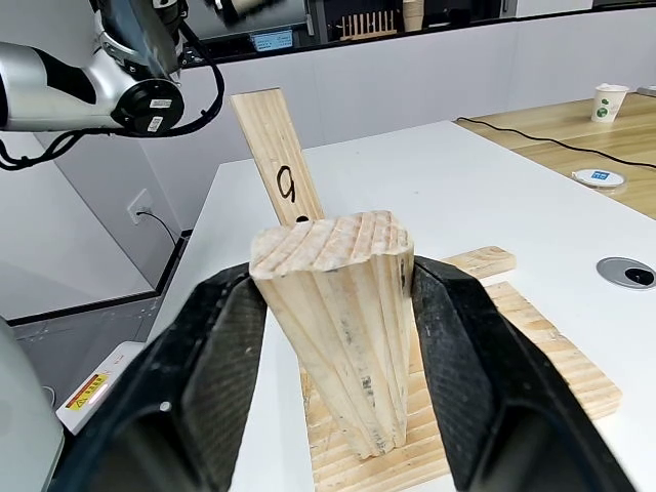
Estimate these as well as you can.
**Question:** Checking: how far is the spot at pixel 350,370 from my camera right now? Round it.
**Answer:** 12 centimeters.

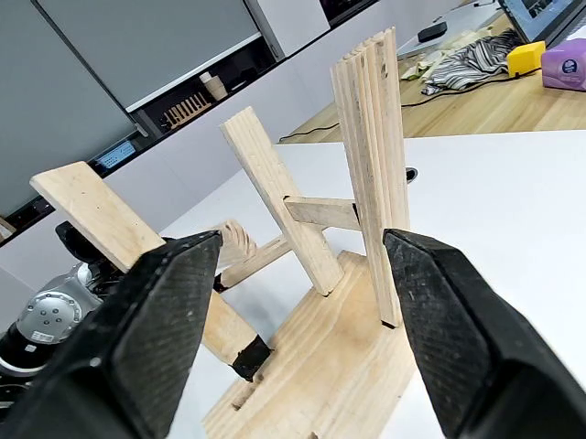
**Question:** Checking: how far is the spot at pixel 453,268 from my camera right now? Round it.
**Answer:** 7 centimeters.

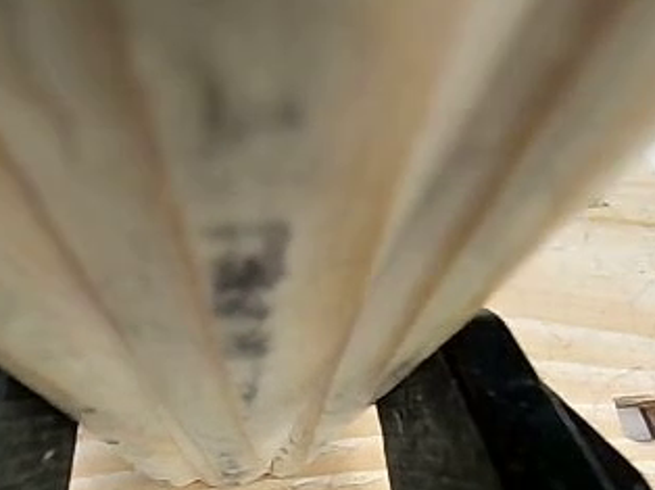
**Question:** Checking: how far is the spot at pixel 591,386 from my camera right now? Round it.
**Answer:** 21 centimeters.

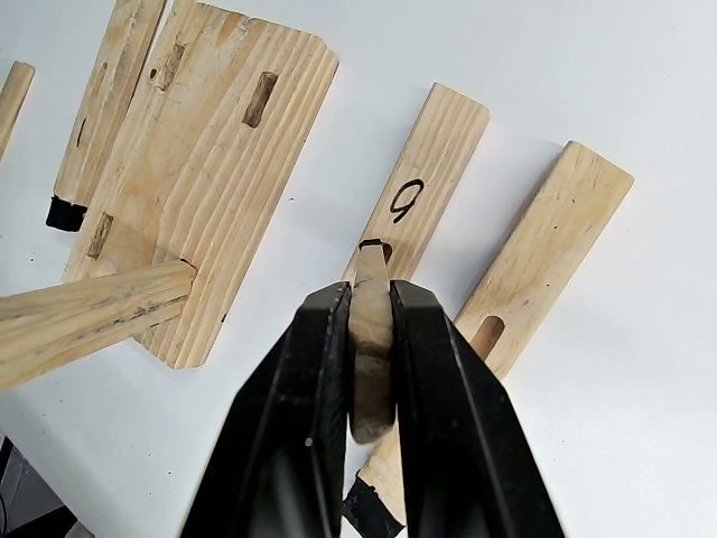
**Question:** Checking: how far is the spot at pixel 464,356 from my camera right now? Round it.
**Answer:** 6 centimeters.

